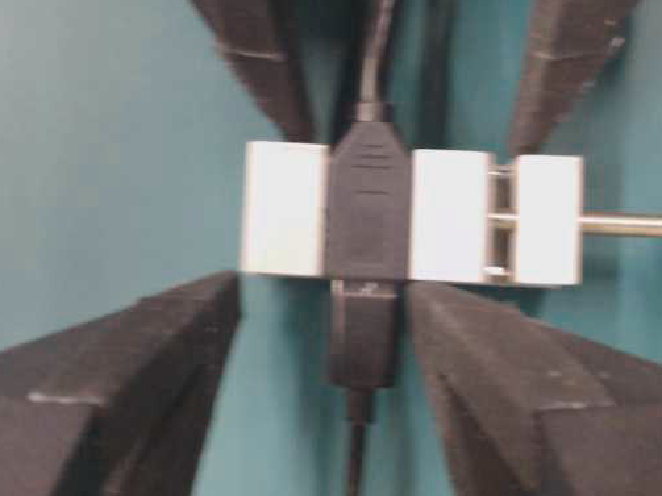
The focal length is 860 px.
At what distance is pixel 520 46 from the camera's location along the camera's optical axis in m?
0.094

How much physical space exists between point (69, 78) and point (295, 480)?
52 millimetres

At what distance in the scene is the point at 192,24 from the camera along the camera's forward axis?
0.097m

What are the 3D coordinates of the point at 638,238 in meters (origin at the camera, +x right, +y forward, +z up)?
(0.034, 0.093, 0.001)

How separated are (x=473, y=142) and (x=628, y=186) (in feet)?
0.058

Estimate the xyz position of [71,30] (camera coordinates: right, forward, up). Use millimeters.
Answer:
(-29, 98, 24)

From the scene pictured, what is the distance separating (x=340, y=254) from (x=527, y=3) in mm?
36

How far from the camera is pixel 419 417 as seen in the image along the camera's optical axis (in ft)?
0.312

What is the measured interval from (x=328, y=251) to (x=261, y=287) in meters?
0.014

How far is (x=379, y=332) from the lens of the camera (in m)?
0.098

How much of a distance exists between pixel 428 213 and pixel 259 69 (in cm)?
2.1

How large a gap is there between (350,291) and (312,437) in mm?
19

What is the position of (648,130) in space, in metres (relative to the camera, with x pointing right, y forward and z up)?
(0.035, 0.093, 0.013)

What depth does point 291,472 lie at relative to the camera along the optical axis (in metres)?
0.096

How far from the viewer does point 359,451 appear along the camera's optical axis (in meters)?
0.088

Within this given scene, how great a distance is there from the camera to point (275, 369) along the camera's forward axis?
0.096 metres

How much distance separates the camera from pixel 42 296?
96mm

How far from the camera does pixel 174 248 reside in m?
0.096
